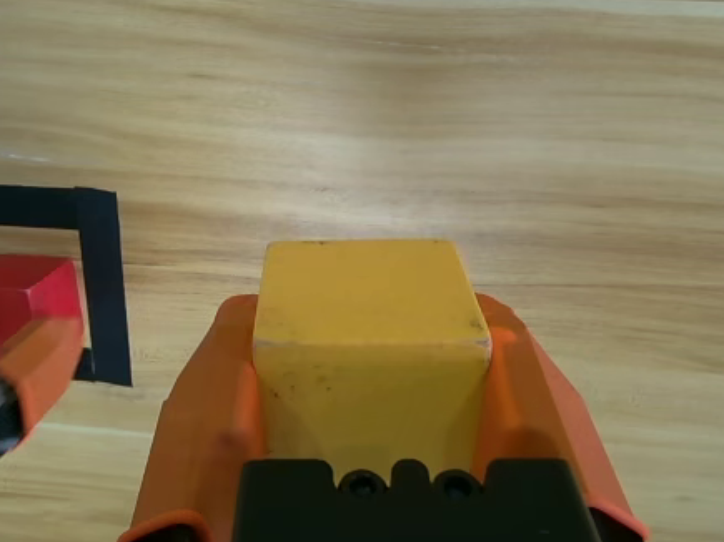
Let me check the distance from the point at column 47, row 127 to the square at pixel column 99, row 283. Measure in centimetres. Best guess: 7.5 centimetres.
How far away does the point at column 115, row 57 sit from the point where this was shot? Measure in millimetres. Looks like 268 millimetres.
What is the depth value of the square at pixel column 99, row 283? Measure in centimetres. 30.7 centimetres or so.
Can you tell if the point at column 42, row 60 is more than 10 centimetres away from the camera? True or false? true
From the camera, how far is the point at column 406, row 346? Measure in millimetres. That's 116 millimetres.
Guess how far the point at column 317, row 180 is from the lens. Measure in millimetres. Around 283 millimetres.
